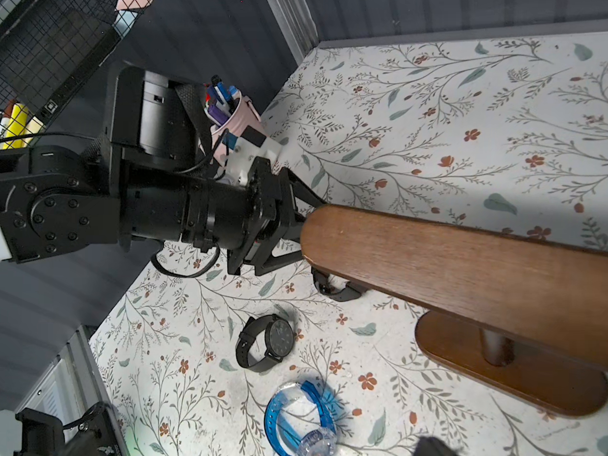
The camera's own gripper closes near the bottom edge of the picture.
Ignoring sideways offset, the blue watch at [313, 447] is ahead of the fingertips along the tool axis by thirteen centimetres.
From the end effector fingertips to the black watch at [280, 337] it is twenty-eight centimetres.
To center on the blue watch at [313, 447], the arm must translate right.
